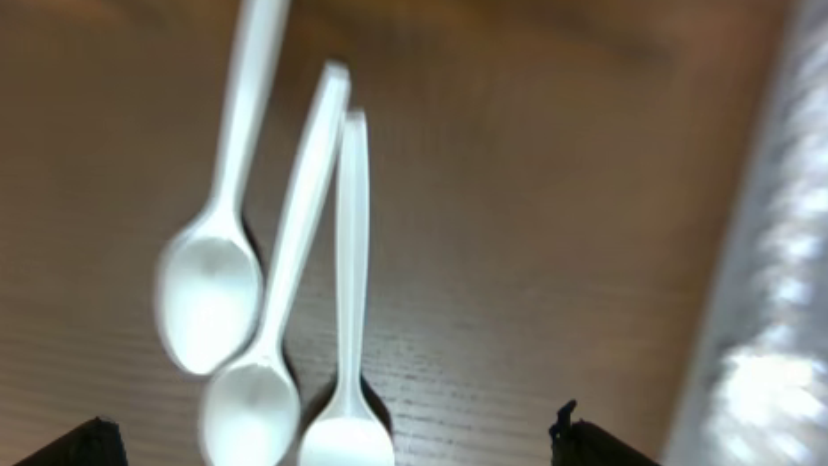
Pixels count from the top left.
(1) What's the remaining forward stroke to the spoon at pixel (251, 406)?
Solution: Still 104mm.
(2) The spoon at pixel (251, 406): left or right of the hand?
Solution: Left, no doubt.
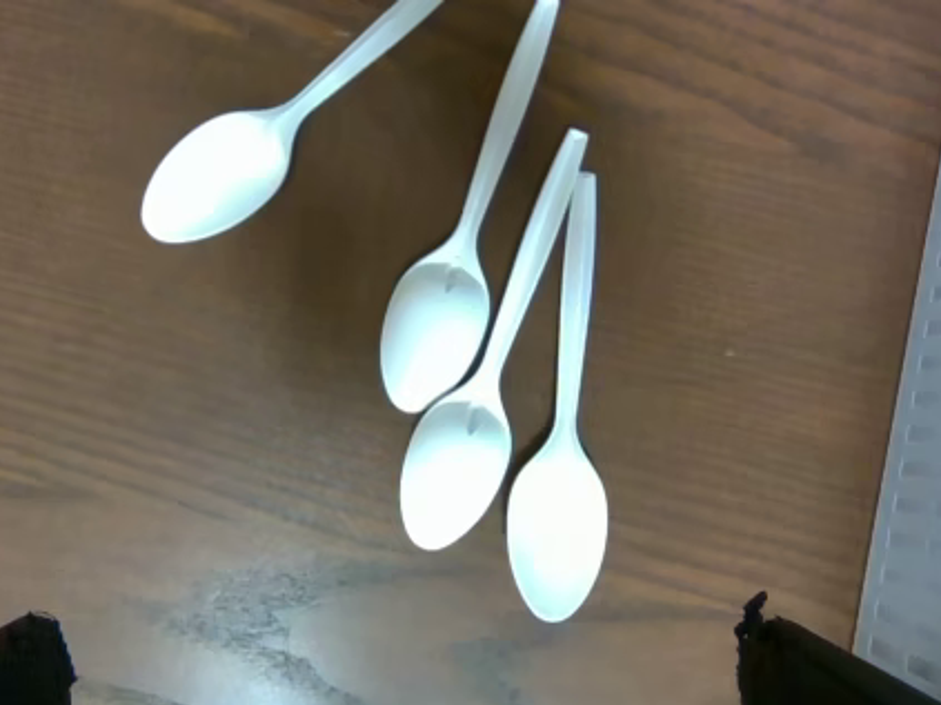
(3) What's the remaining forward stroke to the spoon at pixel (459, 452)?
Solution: Still 164mm.
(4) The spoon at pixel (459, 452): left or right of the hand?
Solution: Right, no doubt.
